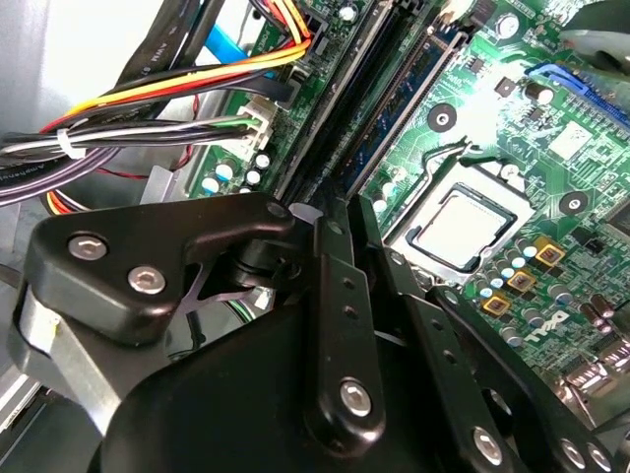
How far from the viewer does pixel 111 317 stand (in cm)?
6.8

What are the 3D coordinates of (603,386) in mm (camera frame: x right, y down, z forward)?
(166, 88, 220)

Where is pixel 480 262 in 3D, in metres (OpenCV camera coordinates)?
(0.081, 0.014, 0.189)

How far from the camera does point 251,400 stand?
0.07m

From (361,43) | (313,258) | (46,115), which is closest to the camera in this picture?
(313,258)

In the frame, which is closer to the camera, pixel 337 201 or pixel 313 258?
pixel 313 258

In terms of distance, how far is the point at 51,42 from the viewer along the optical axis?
173 millimetres

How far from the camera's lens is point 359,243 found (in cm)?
14.0

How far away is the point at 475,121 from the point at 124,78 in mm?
131

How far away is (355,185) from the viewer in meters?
0.17

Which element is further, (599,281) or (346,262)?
(599,281)

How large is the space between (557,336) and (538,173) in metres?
0.10

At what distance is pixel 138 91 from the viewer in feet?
0.36

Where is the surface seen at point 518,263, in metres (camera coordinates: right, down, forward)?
(0.098, 0.015, 0.186)

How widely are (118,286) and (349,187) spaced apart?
115 millimetres

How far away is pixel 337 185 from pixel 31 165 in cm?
10.7

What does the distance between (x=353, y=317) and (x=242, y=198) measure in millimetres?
50

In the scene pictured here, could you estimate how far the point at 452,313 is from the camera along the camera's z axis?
0.382ft

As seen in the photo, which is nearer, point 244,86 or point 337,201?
point 244,86

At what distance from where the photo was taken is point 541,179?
0.561 ft

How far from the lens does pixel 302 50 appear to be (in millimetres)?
126

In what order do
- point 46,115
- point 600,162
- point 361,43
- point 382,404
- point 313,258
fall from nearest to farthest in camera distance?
point 382,404 < point 313,258 < point 361,43 < point 600,162 < point 46,115

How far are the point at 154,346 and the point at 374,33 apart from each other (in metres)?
0.12
